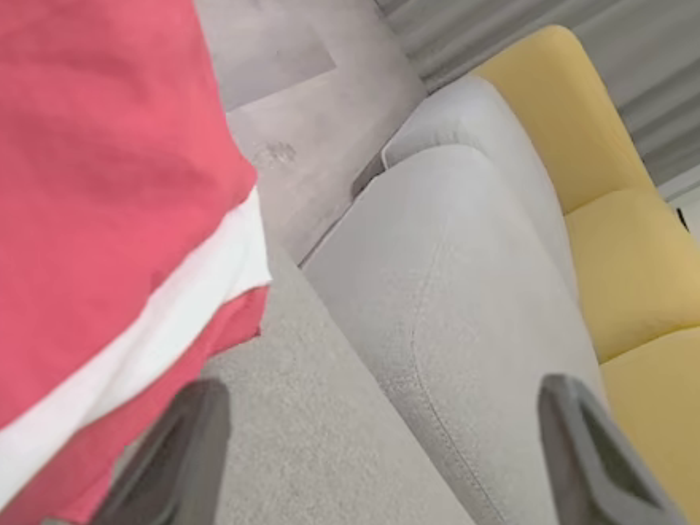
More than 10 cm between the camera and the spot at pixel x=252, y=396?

yes

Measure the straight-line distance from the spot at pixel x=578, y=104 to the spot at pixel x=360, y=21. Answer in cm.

85 cm

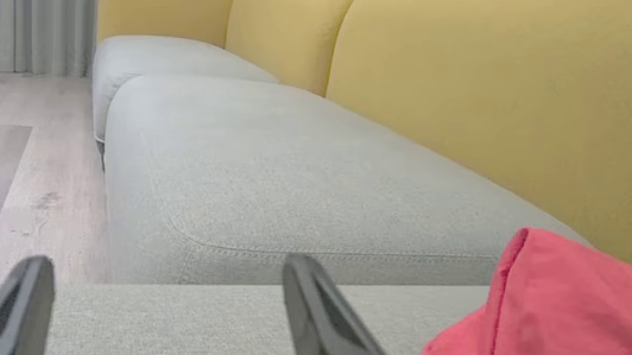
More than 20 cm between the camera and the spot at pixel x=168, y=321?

yes

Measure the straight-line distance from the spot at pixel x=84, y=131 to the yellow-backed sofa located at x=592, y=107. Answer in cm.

176 cm

